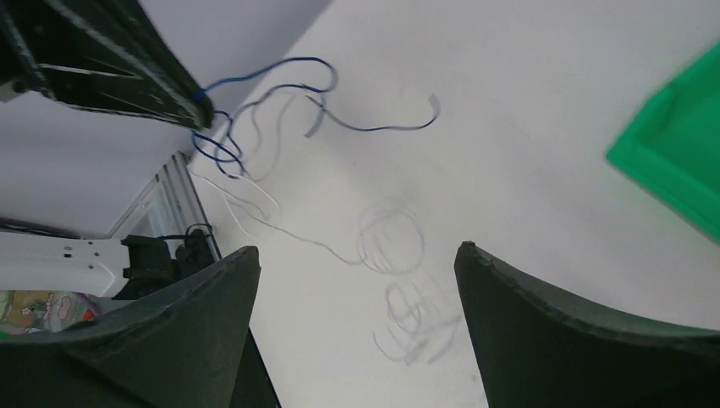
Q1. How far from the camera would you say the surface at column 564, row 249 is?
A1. 36.5 centimeters

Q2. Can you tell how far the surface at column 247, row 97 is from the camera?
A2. 77.0 centimeters

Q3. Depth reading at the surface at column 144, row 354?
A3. 7.0 centimeters

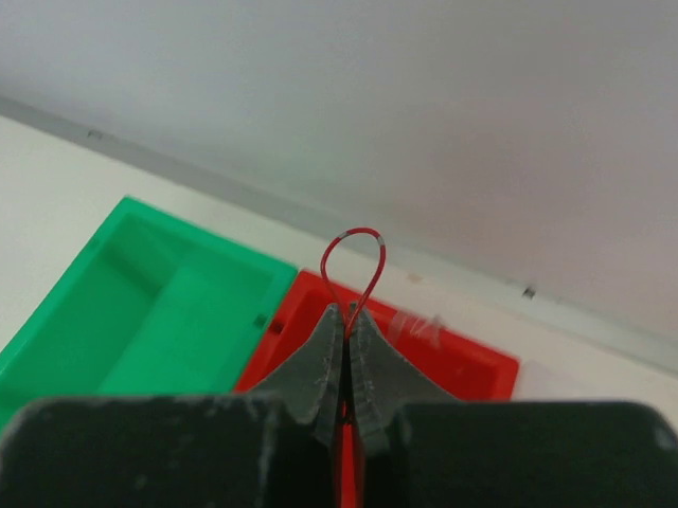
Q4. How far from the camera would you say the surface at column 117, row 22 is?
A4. 27.7 centimeters

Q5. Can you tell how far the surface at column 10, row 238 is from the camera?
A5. 37.1 centimeters

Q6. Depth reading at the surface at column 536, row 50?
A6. 17.6 centimeters

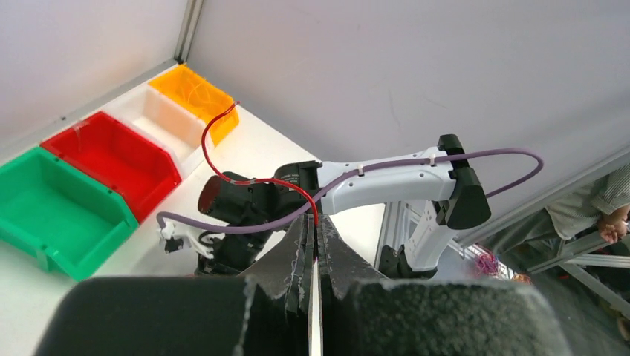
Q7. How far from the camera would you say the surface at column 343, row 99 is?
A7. 82.6 centimeters

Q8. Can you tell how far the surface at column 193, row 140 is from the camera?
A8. 68.6 centimeters

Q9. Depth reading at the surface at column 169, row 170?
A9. 59.3 centimeters

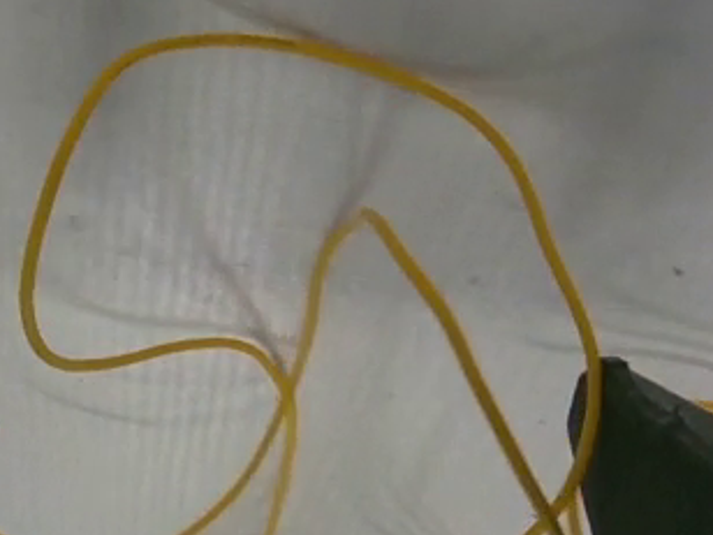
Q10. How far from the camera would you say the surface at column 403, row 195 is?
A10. 16.3 centimeters

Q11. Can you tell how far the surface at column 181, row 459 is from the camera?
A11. 21.1 centimeters

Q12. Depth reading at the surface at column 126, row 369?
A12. 19.4 centimeters

